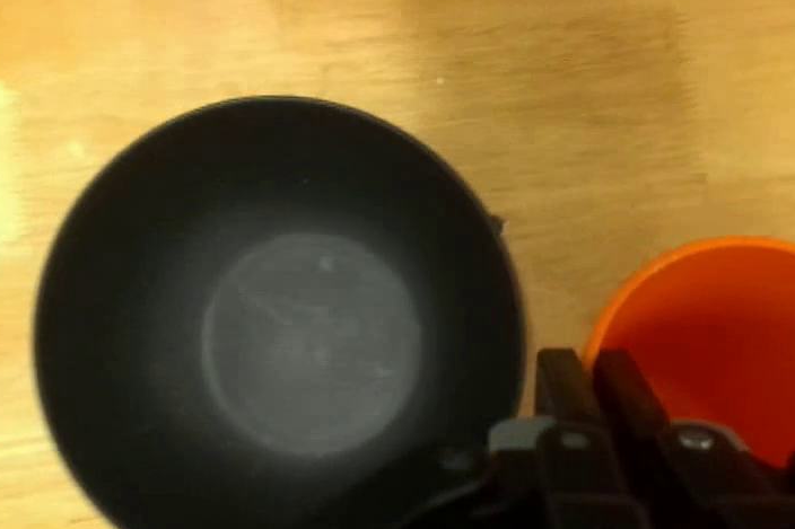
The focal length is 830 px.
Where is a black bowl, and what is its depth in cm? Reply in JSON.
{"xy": [279, 308], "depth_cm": 34.9}
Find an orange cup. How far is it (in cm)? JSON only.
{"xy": [776, 351], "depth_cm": 20.1}
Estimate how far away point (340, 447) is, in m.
0.347
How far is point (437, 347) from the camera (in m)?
0.341
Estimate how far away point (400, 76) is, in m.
0.352
